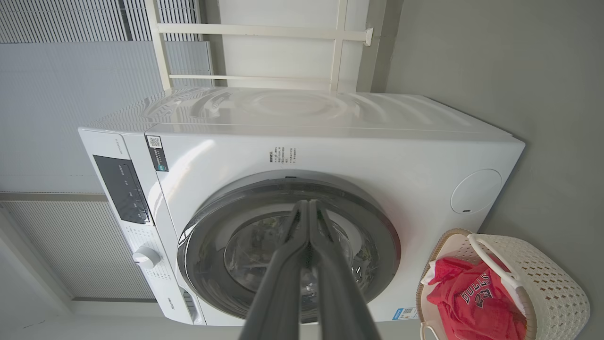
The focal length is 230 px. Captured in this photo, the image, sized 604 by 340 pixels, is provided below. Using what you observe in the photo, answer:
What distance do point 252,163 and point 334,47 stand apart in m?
0.784

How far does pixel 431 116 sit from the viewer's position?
489 millimetres

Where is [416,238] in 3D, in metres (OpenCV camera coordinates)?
(0.238, 0.141, 0.486)

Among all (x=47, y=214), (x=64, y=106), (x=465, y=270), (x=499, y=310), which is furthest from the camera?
(x=47, y=214)

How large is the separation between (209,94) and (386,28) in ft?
2.271

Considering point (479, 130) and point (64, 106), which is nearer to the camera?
point (479, 130)

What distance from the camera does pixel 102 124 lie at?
38.3 centimetres

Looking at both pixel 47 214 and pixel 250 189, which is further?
pixel 47 214

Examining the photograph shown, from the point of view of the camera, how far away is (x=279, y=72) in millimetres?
1026

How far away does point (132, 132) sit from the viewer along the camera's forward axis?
357 millimetres

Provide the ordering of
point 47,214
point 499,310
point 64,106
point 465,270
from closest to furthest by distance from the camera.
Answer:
point 499,310
point 465,270
point 64,106
point 47,214

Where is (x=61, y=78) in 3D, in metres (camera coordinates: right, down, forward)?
(-1.078, -0.419, 0.958)

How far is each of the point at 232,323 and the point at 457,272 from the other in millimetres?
551

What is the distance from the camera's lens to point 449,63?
587 millimetres

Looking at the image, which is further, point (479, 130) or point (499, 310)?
point (479, 130)

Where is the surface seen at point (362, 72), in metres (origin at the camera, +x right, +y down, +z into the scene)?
(0.256, -0.438, 1.008)

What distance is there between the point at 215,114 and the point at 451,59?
0.594m

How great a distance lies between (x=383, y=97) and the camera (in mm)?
640

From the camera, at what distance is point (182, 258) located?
1.425 ft

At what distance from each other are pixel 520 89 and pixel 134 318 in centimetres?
227.5

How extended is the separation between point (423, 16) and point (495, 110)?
16.99 inches

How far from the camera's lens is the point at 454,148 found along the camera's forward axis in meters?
0.381

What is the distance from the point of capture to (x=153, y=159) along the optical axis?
37.8cm
